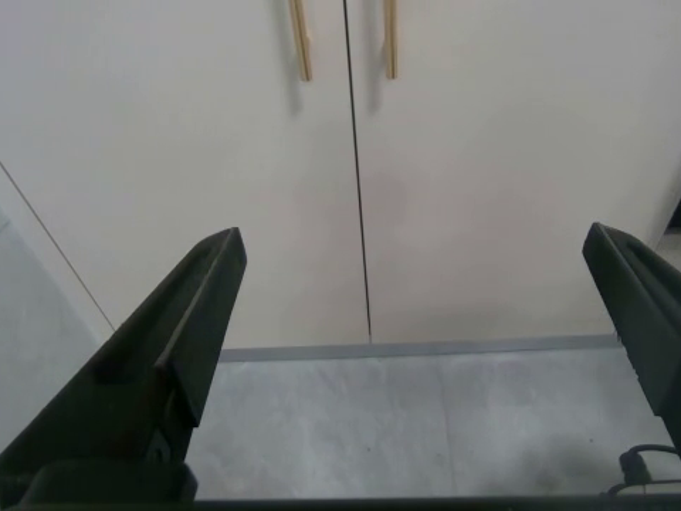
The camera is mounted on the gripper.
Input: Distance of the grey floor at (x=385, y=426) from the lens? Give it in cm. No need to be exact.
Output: 74
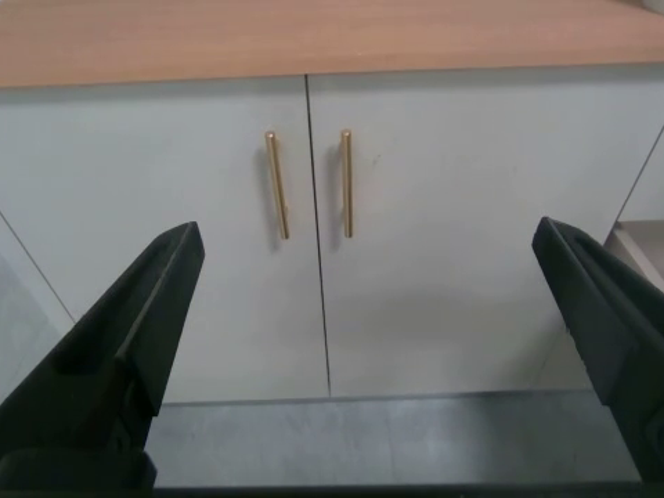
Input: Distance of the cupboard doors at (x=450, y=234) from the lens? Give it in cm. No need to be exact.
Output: 60
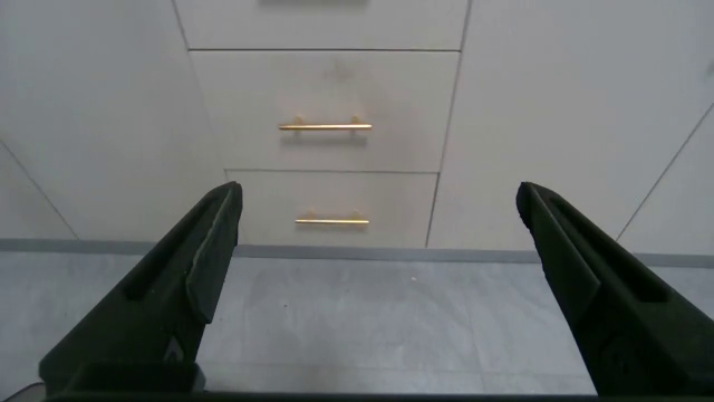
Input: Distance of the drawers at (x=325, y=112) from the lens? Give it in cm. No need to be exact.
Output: 62
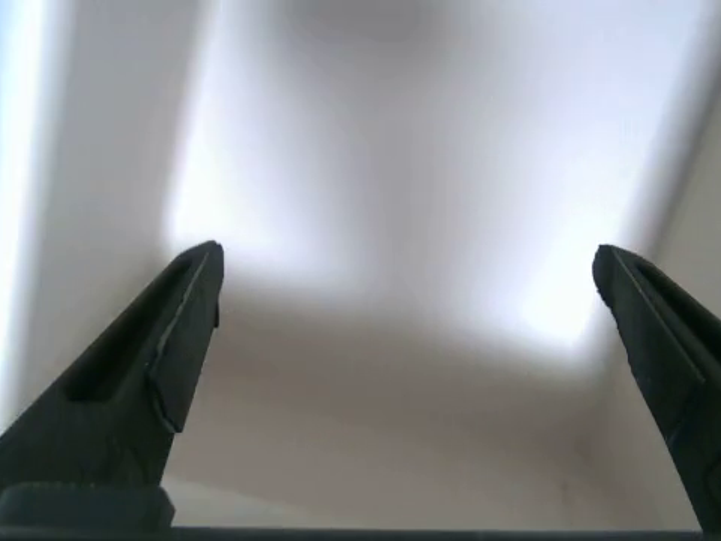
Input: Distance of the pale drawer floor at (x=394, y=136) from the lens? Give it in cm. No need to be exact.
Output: 32
